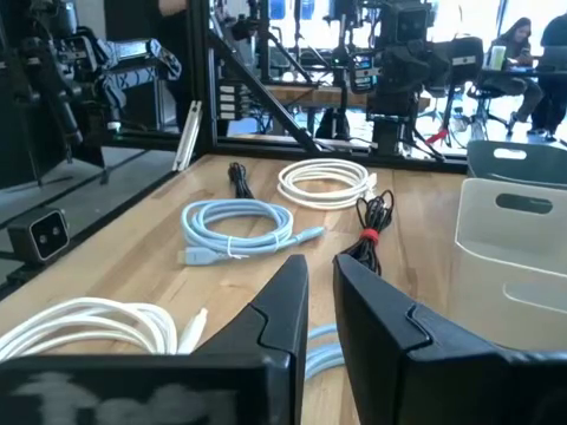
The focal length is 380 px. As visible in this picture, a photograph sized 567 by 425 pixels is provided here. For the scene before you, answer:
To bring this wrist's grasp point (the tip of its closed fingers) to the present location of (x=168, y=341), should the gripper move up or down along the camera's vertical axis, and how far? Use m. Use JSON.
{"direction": "down", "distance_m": 0.079}

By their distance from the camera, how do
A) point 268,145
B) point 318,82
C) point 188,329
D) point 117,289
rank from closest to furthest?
1. point 188,329
2. point 117,289
3. point 268,145
4. point 318,82

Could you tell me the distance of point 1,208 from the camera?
8.173 ft

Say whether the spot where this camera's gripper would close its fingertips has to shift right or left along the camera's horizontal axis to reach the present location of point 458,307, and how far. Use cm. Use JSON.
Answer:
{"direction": "right", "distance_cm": 13.6}

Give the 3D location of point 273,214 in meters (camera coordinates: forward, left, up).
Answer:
(0.490, 0.012, -0.002)

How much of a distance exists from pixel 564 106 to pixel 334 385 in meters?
4.367

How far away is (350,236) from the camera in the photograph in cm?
48.4

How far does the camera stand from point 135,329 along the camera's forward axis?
1.041 ft

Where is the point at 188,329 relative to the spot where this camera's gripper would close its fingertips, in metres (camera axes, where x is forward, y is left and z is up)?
(0.197, 0.088, -0.075)

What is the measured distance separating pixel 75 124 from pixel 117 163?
267.9 centimetres

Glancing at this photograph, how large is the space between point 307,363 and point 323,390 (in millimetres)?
25

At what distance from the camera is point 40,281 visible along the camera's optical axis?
389 mm

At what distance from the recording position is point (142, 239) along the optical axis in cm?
47.1

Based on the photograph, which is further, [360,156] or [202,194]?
[360,156]

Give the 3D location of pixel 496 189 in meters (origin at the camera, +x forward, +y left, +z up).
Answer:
(0.438, -0.247, 0.027)

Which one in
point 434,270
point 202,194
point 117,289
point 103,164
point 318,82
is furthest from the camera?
point 103,164

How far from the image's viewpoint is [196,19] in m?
0.706

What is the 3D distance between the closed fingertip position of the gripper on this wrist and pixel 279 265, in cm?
31.8

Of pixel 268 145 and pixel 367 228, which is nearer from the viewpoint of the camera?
pixel 367 228

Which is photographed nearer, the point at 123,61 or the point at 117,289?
the point at 117,289

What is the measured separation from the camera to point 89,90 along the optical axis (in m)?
0.782

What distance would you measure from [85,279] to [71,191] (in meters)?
2.736

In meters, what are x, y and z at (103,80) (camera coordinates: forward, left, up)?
(0.781, 0.364, 0.267)

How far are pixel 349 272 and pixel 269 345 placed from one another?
1.56 inches

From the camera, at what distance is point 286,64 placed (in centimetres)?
223.3

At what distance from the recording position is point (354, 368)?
93 mm

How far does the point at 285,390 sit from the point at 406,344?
0.026m
